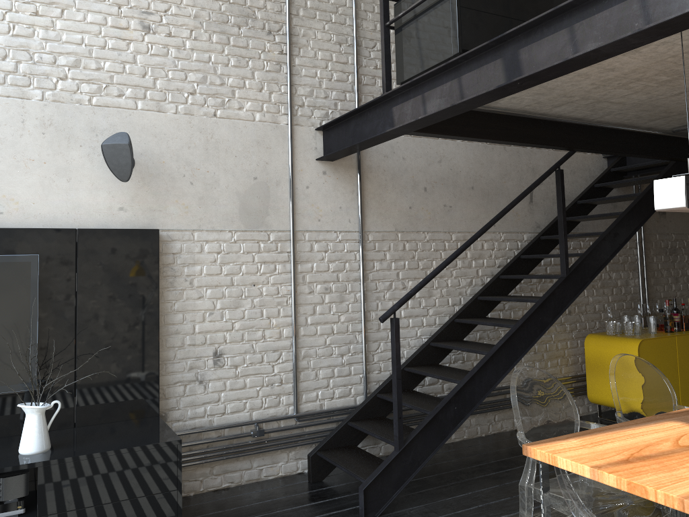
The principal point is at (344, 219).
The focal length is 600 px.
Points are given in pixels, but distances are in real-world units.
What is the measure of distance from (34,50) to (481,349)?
3.47 metres

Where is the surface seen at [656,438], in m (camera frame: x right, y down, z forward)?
(1.24, 0.87, 2.37)

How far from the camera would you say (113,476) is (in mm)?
3011

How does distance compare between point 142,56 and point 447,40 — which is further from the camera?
point 142,56

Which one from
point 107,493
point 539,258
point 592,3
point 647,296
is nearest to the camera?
point 592,3

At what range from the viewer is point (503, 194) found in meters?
5.35

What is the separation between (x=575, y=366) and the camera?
18.4 feet

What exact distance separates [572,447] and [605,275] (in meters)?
4.01

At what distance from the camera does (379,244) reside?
4691 mm

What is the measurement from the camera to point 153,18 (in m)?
4.00

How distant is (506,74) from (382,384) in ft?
8.25

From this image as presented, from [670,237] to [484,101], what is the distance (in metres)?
4.52

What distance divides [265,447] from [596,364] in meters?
3.11

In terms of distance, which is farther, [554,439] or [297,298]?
[297,298]

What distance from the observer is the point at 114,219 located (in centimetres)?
377

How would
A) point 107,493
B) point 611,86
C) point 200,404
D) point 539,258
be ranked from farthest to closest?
point 539,258, point 200,404, point 611,86, point 107,493

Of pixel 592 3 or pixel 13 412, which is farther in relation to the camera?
pixel 13 412

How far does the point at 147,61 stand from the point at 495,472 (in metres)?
3.67

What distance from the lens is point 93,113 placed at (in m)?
3.77

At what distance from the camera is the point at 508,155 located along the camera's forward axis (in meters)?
5.41

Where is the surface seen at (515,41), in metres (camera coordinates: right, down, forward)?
(0.79, -0.82, 2.75)

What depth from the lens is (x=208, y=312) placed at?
4014 mm

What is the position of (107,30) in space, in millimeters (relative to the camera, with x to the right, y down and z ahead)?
(-1535, -1223, 3853)
